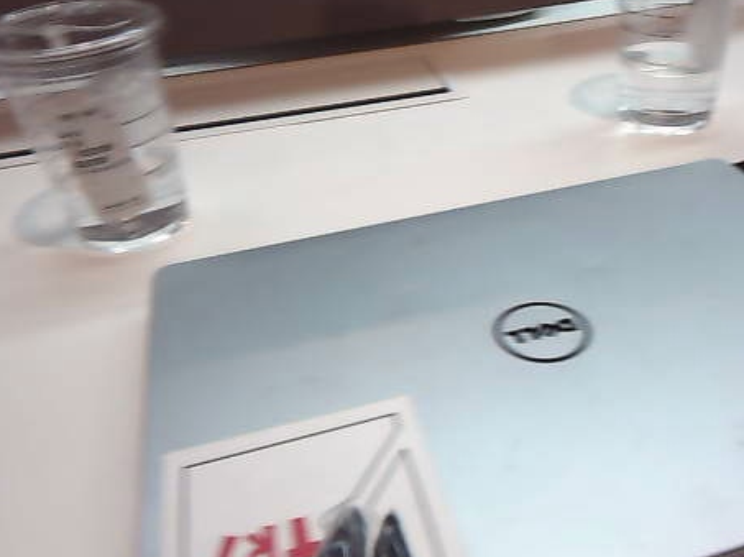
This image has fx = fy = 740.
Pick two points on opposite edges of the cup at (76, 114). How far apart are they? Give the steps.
Real size ≈ 13.6 cm
Endpoints: (62, 2), (93, 247)
Apparent size = √((93 - 62)² + (247 - 2)²) = 247 px
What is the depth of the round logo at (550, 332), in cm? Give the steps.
Real size ≈ 4.1 cm
Endpoints: (493, 332), (590, 332)
Apparent size = 590 - 493 = 97 px
Distance = focal length · real size / apparent size = 740 · 4.1 / 97 = 31.3 cm
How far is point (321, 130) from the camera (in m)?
0.564
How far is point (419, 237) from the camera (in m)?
0.387
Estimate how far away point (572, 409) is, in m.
0.279
